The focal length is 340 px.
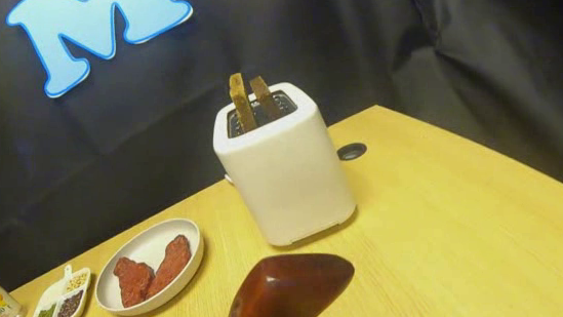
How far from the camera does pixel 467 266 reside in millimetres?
261

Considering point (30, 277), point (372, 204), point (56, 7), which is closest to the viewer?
point (372, 204)

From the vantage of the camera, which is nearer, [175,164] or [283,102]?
[283,102]

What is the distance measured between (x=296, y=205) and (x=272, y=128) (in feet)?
0.355

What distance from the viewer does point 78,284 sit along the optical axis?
49.0 cm

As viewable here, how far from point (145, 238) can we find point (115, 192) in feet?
0.737

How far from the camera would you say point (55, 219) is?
656mm

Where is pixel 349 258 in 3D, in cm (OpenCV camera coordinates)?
(7.6, 12.2, 33.8)

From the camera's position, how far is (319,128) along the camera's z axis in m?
0.352

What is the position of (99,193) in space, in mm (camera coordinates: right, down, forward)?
(-422, 80, 676)

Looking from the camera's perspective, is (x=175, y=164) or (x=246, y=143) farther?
(x=175, y=164)

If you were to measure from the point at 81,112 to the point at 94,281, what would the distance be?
1.328 ft

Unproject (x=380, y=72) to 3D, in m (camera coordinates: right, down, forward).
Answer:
(0.237, -0.239, 0.739)

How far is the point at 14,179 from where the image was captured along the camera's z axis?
23.53 inches

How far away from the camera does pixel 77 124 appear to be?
2.032 feet

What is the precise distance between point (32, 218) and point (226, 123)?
2.036 ft

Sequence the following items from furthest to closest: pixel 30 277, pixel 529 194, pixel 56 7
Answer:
1. pixel 30 277
2. pixel 56 7
3. pixel 529 194

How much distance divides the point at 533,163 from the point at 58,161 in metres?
1.013

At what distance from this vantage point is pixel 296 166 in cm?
35.5

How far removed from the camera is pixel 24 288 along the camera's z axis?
23.58 inches

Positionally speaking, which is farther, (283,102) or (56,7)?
(56,7)

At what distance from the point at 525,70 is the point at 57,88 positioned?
0.956m

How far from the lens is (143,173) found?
694 millimetres
